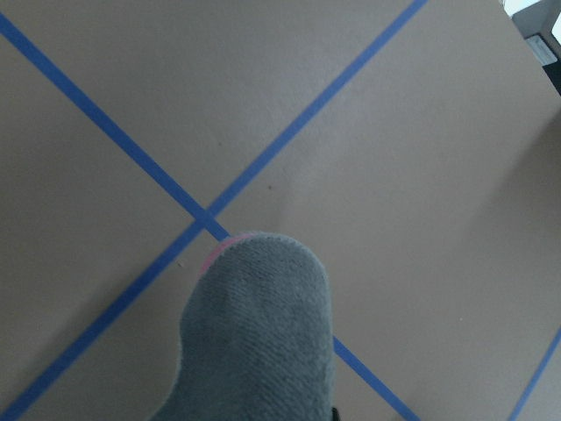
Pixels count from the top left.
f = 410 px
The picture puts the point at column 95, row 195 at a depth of 288 millimetres.
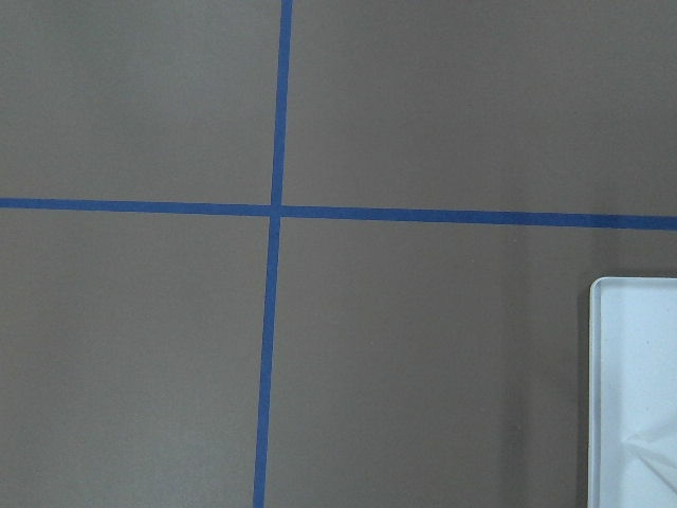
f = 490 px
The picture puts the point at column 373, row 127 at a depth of 410 millimetres.
